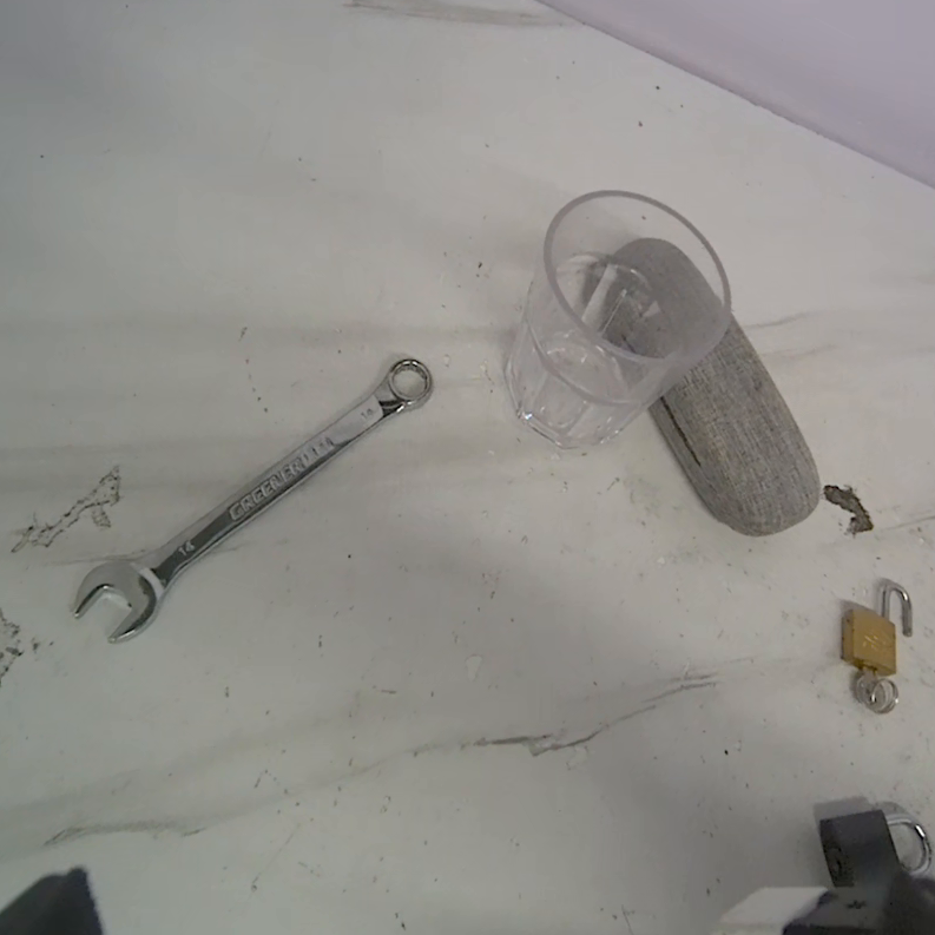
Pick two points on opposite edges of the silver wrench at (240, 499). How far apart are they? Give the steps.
Physical size ≈ 16.1 cm
Edges: (120, 596), (414, 359)
Size in the image = √((414 - 120)² + (596 - 359)²) = 378 px
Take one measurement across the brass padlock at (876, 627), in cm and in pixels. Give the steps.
Physical size ≈ 6.0 cm
Edges: (862, 702), (886, 581)
Size in the image = √((886 - 862)² + (702 - 581)²) = 123 px
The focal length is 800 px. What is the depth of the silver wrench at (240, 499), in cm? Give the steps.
Distance = focal length · physical size / size in the image = 800 · 16.1 / 378 = 34.1 cm
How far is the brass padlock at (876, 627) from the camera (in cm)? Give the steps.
Distance = focal length · physical size / size in the image = 800 · 6.0 / 123 = 39.0 cm
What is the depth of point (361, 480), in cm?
35.7
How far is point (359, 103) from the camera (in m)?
0.451
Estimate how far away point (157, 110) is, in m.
0.411
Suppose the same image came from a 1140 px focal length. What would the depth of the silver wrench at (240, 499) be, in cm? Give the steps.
Distance = focal length · physical size / size in the image = 1140 · 16.1 / 378 = 48.6 cm
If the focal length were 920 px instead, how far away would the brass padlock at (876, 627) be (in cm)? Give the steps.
Distance = focal length · physical size / size in the image = 920 · 6.0 / 123 = 44.9 cm
